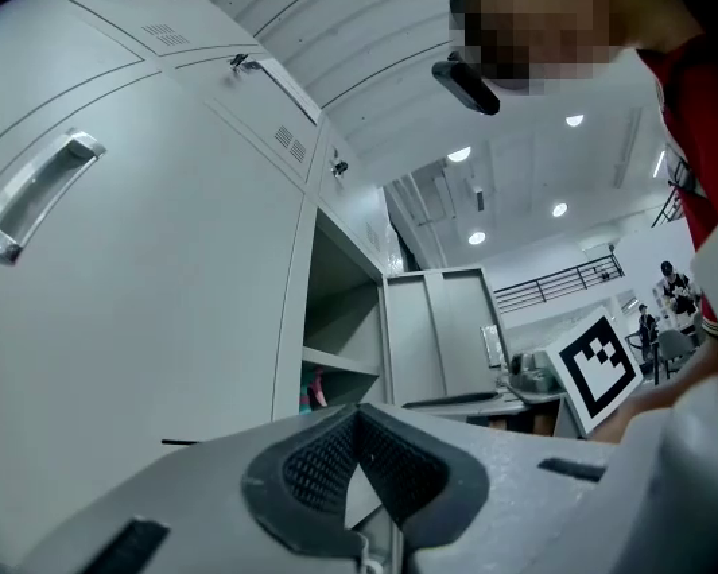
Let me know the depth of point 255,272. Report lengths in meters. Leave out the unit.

0.18

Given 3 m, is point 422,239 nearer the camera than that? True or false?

false

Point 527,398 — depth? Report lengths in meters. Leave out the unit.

0.11

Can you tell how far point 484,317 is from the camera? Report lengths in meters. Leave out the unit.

0.42

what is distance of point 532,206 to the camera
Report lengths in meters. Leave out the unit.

4.40

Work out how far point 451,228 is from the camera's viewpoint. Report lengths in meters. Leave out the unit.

5.65

